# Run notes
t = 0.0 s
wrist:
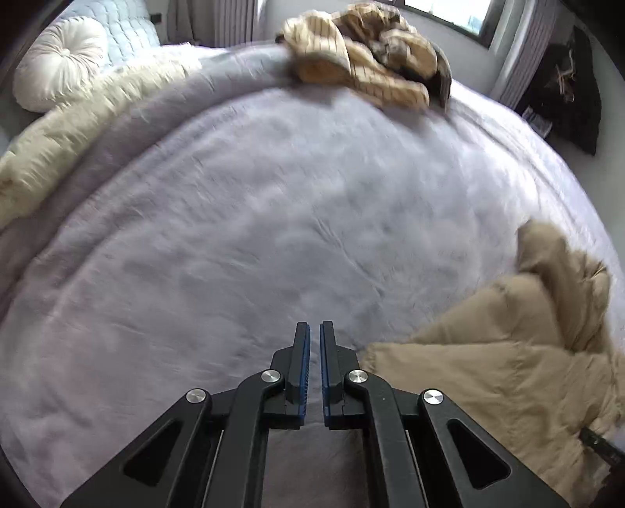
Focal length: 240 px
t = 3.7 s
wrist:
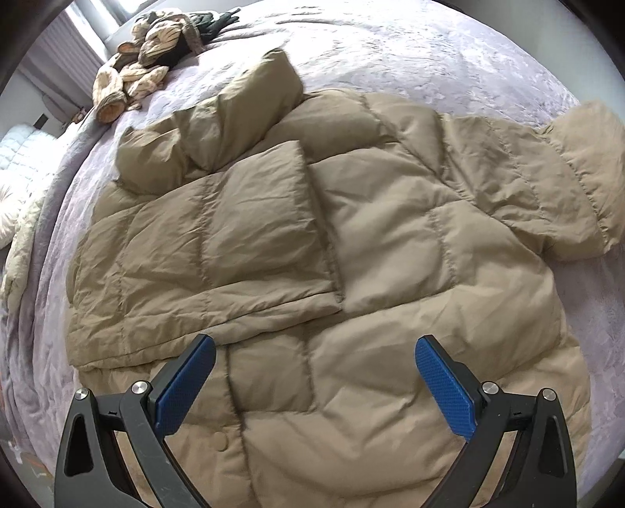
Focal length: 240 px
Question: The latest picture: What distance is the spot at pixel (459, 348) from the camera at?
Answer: ~11.9 cm

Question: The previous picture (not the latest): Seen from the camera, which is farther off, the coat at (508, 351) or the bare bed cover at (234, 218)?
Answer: The bare bed cover

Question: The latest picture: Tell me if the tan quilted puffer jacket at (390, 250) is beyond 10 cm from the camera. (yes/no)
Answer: Yes

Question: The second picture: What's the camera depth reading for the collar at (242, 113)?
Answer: ~18.5 cm

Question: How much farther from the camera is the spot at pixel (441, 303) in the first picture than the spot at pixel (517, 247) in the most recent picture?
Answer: 5.8 cm

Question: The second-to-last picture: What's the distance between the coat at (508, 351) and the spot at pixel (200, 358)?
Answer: ~21.0 cm

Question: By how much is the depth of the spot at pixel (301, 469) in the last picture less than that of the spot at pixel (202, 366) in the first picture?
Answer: 3.2 cm

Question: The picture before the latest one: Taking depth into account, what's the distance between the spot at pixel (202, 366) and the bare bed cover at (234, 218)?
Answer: ~12.7 cm

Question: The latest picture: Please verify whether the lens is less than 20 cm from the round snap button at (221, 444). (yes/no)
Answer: Yes

